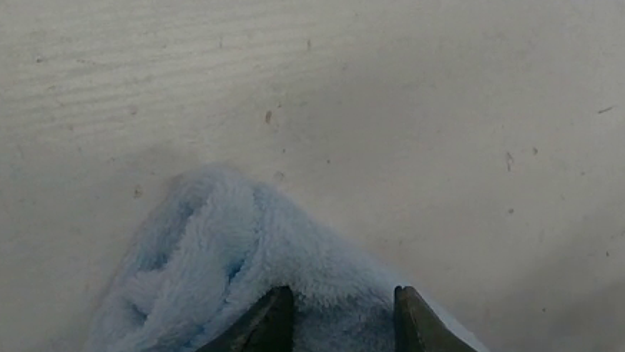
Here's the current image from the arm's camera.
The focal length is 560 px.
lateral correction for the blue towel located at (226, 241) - left
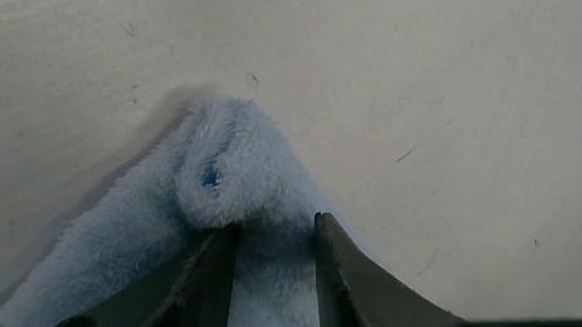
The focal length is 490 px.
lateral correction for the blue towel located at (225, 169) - left
